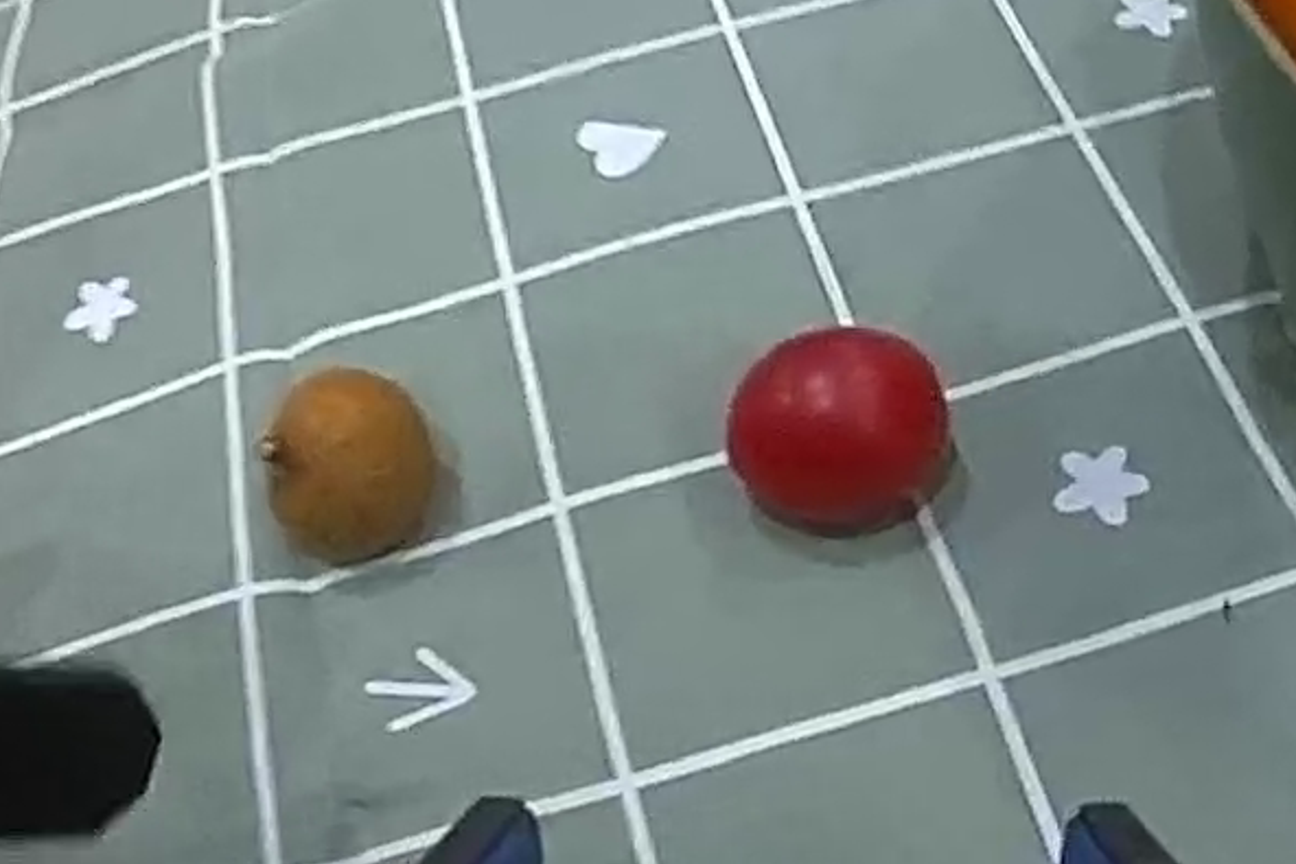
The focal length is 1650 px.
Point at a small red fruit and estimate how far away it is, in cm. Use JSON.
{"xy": [835, 429], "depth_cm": 21.7}
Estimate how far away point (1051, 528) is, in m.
0.23
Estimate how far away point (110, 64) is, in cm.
31.8
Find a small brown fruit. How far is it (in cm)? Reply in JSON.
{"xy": [349, 449], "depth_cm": 22.3}
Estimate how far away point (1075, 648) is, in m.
0.22
